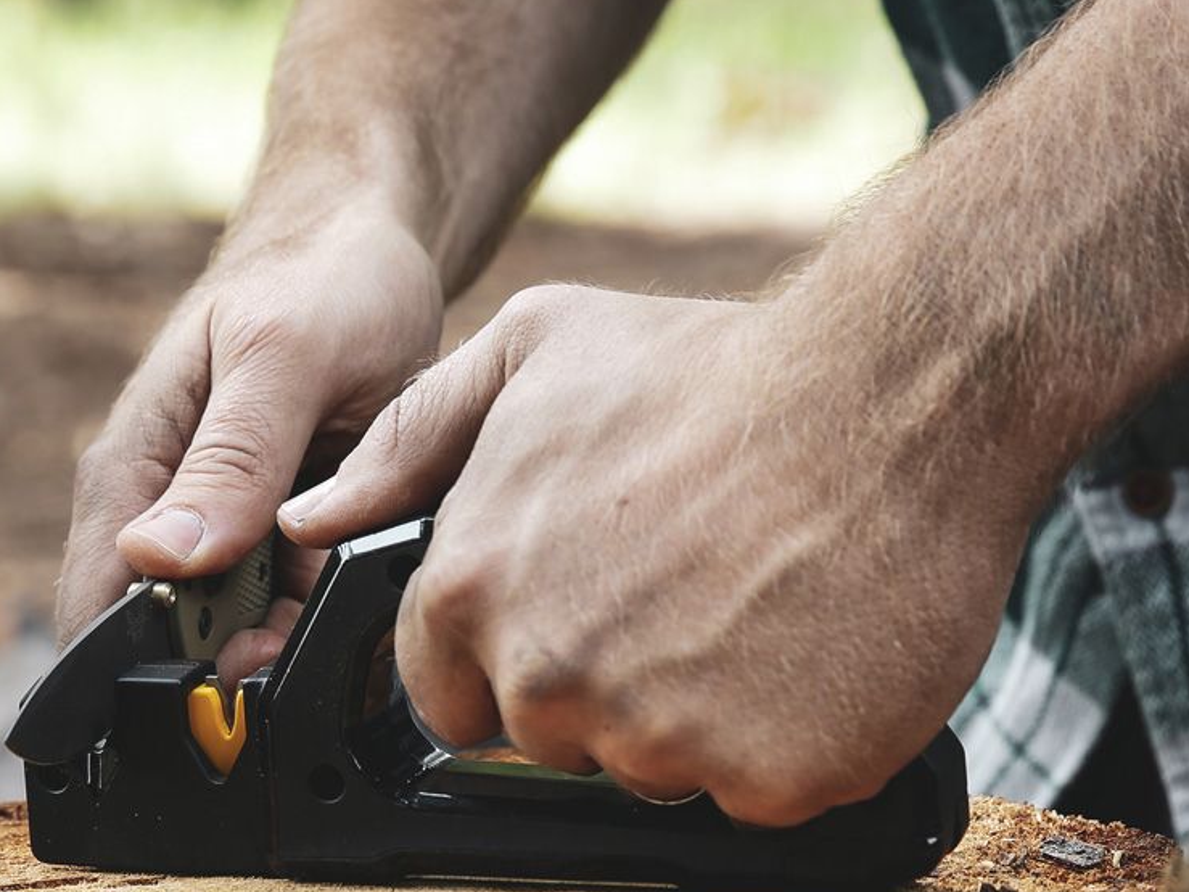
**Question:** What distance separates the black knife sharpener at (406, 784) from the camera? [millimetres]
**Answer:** approx. 725 mm

